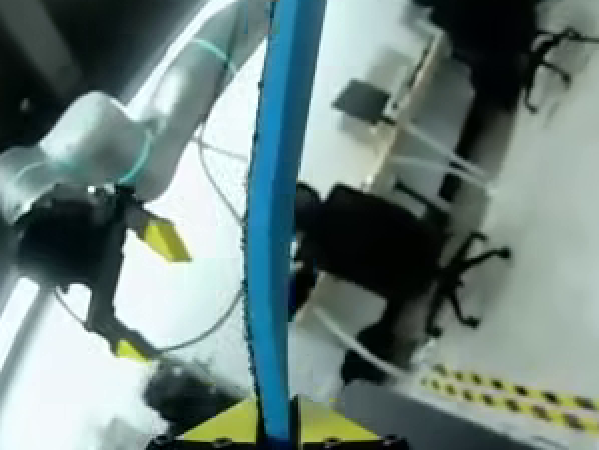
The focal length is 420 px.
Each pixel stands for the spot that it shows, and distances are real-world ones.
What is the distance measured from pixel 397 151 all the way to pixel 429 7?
1.155 m

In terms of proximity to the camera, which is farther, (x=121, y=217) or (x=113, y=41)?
(x=113, y=41)

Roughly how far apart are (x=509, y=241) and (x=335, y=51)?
239.3 cm

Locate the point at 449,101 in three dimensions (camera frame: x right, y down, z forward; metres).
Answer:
(1.312, -1.087, 3.423)

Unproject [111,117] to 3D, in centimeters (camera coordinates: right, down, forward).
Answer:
(-23.1, -13.5, 47.4)

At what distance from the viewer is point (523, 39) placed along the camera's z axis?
2.485 metres

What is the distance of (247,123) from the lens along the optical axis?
132.07 inches

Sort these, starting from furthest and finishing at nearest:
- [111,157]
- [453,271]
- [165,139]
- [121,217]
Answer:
[453,271], [165,139], [111,157], [121,217]

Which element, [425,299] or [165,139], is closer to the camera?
[165,139]

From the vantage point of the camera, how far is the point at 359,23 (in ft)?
11.964

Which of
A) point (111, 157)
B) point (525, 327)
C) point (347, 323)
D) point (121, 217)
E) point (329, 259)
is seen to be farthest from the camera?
point (347, 323)

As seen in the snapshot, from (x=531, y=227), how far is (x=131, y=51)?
318.9 cm

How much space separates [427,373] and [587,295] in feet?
3.566

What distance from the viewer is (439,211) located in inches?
83.99

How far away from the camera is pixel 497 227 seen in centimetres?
219.8

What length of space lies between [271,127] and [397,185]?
211.1 centimetres

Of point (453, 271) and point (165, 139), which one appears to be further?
point (453, 271)

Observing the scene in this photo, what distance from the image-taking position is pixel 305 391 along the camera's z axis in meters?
2.866

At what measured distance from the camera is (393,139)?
2804 mm

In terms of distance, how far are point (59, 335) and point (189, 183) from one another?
5.263ft

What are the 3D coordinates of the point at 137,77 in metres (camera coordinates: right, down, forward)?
(-1.262, -1.175, 3.010)

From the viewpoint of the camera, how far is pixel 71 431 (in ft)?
8.716

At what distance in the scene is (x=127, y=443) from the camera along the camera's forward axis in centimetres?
235.3
